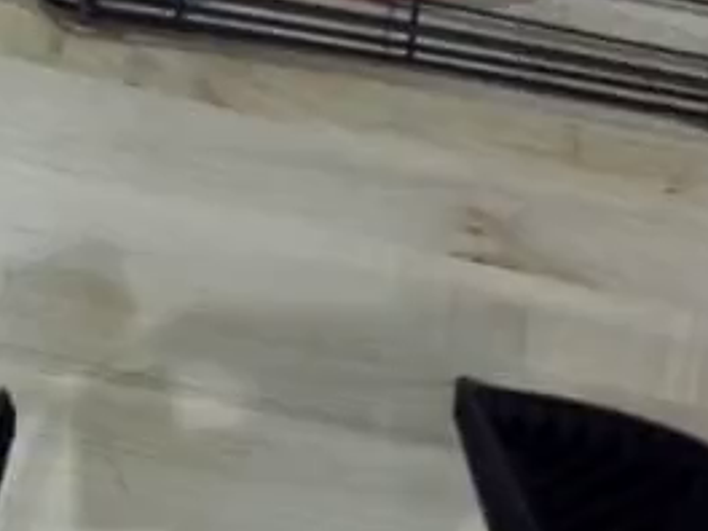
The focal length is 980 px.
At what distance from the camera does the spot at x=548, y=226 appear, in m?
0.488 m
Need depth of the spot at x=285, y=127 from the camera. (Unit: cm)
46.4 cm
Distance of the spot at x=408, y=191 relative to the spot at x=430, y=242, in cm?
2.6 cm
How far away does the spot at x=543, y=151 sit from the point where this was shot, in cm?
49.1 cm
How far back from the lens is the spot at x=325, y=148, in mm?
467 mm
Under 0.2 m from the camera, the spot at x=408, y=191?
no
